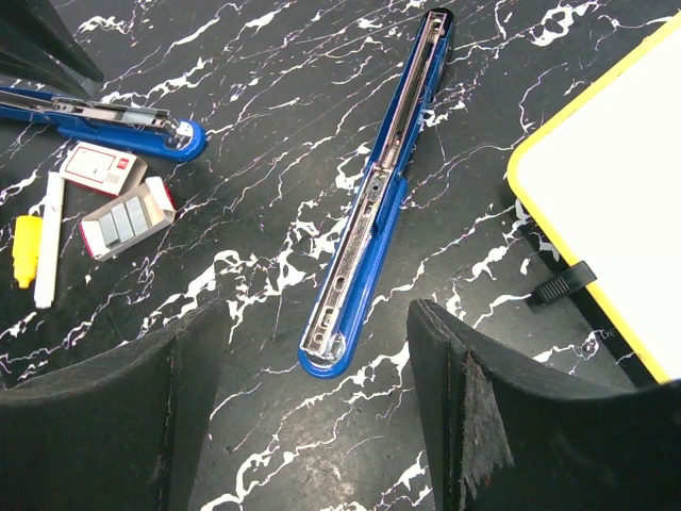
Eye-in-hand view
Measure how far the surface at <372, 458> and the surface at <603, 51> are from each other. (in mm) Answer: Around 336 mm, point to point.
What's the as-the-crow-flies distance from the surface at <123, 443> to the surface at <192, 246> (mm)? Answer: Looks like 272 mm.
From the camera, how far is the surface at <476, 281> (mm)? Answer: Roughly 281 mm.
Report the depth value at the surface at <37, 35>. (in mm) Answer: 280 mm, roughly.
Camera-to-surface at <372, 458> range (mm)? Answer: About 263 mm from the camera.
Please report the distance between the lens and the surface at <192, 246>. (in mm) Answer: Its depth is about 332 mm.
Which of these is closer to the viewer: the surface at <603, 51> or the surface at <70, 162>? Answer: The surface at <603, 51> sits closer.
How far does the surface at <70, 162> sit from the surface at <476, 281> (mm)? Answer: About 349 mm.
